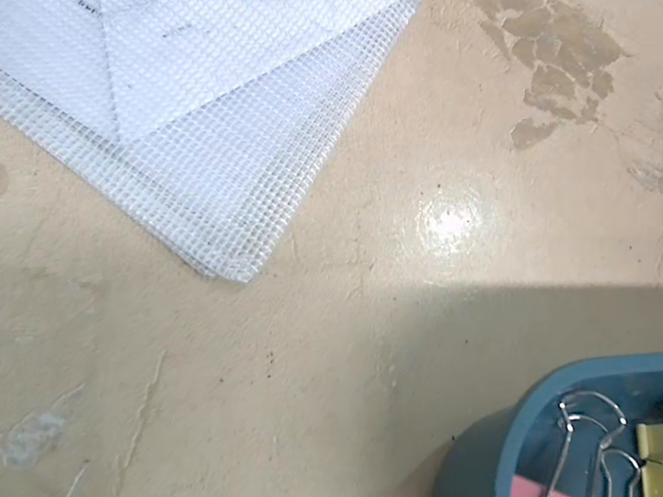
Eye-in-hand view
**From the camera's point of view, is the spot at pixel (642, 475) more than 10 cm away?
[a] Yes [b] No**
[a] Yes

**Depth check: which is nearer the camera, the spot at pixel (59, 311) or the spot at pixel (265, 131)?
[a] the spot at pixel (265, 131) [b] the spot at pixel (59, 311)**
[b] the spot at pixel (59, 311)

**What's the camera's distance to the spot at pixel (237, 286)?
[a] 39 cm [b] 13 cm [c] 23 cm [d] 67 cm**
[c] 23 cm

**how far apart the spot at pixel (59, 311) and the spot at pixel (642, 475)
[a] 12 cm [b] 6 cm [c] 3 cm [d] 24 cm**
[d] 24 cm

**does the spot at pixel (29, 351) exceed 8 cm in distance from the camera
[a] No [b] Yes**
[b] Yes

